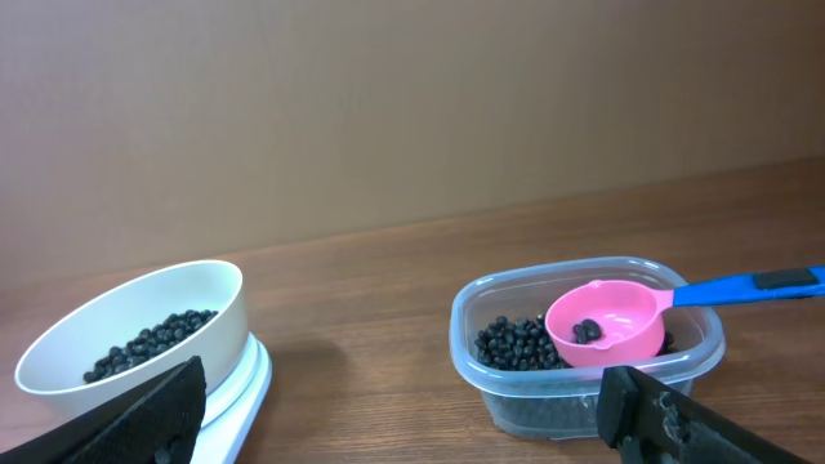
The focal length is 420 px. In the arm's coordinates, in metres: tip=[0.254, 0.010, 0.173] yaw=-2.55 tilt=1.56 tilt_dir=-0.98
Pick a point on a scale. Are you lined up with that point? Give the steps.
Scale: pixel (236, 398)
Going straight down, the gripper lands: below the image
Error right in the image ≈ -0.173 m
Error up in the image ≈ 0.169 m
Image right, in the arm's axes = (cos(yaw), sin(yaw)) = (cos(-2.55), sin(-2.55)) = (-0.830, -0.558)
Image up, in the arm's axes = (-sin(yaw), cos(yaw)) = (0.558, -0.830)
Move = error right * image right + error up * image up = -0.173 * (-0.830, -0.558) + 0.169 * (0.558, -0.830) = (0.238, -0.044) m
New position = tip + move = (0.254, 0.010) + (0.238, -0.044) = (0.492, -0.034) m
Length of the move = sqrt(0.238^2 + (-0.044)^2) = 0.242 m
Lined up (within 0.02 m)? 0.242 >= 0.02, so no
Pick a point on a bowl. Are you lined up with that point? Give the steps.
Bowl: pixel (199, 285)
Going straight down, the gripper lands: below the image
Error right in the image ≈ -0.234 m
Error up in the image ≈ 0.275 m
Image right, in the arm's axes = (cos(yaw), sin(yaw)) = (cos(-2.55), sin(-2.55)) = (-0.830, -0.558)
Image up, in the arm's axes = (-sin(yaw), cos(yaw)) = (0.558, -0.830)
Move = error right * image right + error up * image up = -0.234 * (-0.830, -0.558) + 0.275 * (0.558, -0.830) = (0.348, -0.098) m
New position = tip + move = (0.254, 0.010) + (0.348, -0.098) = (0.602, -0.088) m
Length of the move = sqrt(0.348^2 + (-0.098)^2) = 0.362 m
Lined up (within 0.02 m)? 0.362 >= 0.02, so no
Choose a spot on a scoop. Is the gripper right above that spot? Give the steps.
Scoop: pixel (620, 303)
Going straight down, the gripper lands: below the image
Error right in the image ≈ 0.129 m
Error up in the image ≈ 0.182 m
Image right, in the arm's axes = (cos(yaw), sin(yaw)) = (cos(-2.55), sin(-2.55)) = (-0.830, -0.558)
Image up, in the arm's axes = (-sin(yaw), cos(yaw)) = (0.558, -0.830)
Move = error right * image right + error up * image up = 0.129 * (-0.830, -0.558) + 0.182 * (0.558, -0.830) = (-0.006, -0.223) m
New position = tip + move = (0.254, 0.010) + (-0.006, -0.223) = (0.248, -0.213) m
Length of the move = sqrt((-0.006)^2 + (-0.223)^2) = 0.223 m
Lined up (within 0.02 m)? 0.223 >= 0.02, so no
